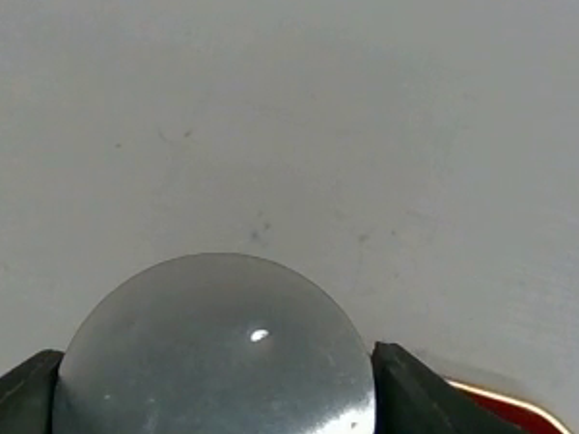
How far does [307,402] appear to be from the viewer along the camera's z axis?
136 mm

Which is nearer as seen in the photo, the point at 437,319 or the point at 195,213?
the point at 437,319

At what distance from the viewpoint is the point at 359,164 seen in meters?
0.333

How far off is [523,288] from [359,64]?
12.5cm

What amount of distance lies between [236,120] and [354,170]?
0.059 metres

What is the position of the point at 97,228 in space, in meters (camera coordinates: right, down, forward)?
(-0.084, 0.005, 0.328)

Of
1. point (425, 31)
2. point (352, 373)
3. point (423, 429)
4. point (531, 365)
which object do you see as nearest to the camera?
point (423, 429)

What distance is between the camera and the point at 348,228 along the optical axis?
1.054 ft

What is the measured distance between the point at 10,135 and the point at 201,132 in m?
0.090

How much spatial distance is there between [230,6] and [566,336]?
0.705 feet

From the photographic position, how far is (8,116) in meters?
0.355

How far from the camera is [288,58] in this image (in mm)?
358

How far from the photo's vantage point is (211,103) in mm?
351

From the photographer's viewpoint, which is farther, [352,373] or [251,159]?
[251,159]

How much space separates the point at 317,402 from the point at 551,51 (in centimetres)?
26.7

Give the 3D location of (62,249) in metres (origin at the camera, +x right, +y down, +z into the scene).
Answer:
(-0.098, 0.014, 0.324)

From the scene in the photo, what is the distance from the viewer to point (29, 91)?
0.360 m

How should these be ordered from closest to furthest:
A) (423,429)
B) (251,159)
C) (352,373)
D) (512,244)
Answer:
(423,429), (352,373), (512,244), (251,159)

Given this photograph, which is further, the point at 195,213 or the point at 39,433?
the point at 195,213

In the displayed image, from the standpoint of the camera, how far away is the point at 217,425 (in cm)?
13.4

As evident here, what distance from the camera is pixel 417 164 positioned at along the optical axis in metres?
0.332

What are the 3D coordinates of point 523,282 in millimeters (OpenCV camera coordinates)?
(93, 26, 308)

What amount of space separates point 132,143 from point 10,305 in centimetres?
9.0
